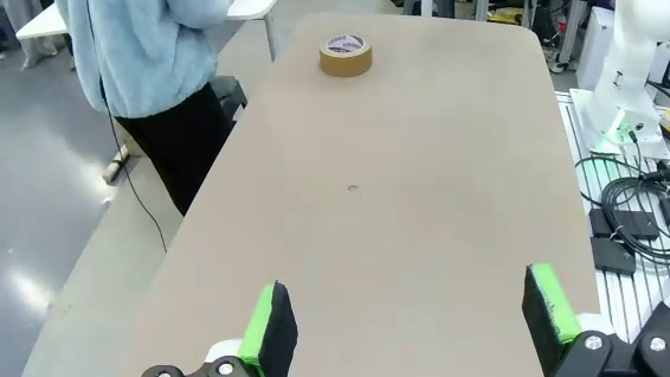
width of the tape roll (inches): 4
